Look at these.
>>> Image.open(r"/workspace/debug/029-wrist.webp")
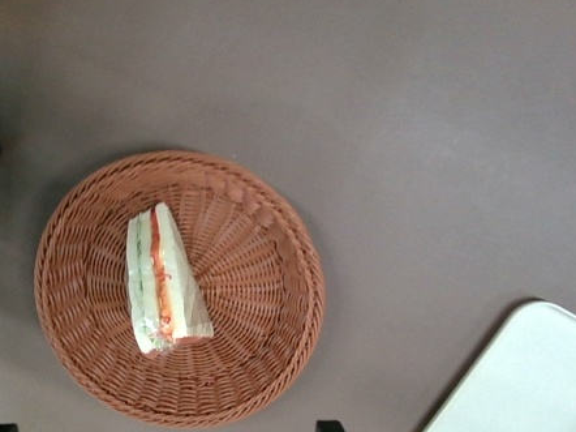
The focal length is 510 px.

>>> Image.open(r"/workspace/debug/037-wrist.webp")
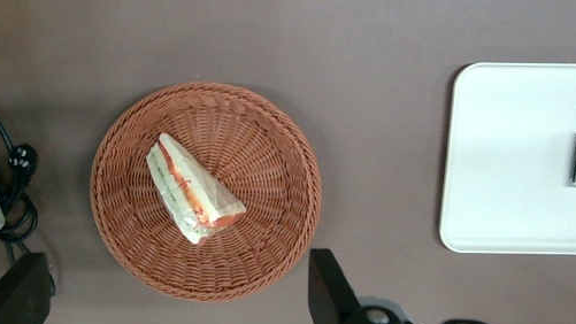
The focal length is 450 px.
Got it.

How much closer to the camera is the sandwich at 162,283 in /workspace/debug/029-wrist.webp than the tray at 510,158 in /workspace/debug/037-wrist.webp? 14.1 centimetres
